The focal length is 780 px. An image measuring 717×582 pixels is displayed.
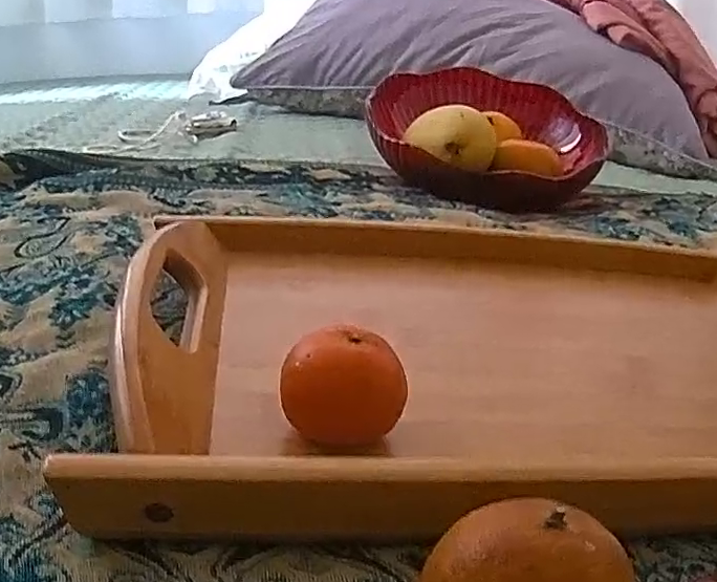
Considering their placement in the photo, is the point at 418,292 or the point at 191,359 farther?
the point at 418,292

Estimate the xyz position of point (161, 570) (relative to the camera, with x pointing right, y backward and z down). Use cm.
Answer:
(-5.3, -19.5, 7.4)

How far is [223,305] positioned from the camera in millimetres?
363

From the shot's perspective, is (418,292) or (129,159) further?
(129,159)

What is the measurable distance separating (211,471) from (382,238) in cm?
26.2

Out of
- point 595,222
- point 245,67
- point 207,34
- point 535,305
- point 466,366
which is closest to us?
point 466,366

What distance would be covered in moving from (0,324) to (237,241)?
143 mm

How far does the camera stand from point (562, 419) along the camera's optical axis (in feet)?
0.939

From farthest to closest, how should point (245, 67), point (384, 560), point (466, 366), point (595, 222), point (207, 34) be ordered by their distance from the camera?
point (207, 34) → point (245, 67) → point (595, 222) → point (466, 366) → point (384, 560)

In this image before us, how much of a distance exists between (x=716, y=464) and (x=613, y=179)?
28.42 inches

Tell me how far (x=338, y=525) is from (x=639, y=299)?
0.277 metres

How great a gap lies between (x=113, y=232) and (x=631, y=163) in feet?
2.504

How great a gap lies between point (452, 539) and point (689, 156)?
942 mm

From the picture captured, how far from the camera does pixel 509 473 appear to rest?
0.212m

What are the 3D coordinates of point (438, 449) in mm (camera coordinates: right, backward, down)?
(27, -260, 53)

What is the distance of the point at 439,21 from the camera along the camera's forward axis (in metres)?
1.103

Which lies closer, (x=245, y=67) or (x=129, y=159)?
(x=129, y=159)

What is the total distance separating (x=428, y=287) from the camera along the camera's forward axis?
403 mm

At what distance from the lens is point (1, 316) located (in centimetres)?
35.3

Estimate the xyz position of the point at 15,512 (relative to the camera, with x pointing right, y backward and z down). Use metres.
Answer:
(-0.103, -0.212, 0.064)

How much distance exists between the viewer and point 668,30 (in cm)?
115.0

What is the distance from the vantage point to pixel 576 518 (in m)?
0.169

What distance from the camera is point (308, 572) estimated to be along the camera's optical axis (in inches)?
7.92
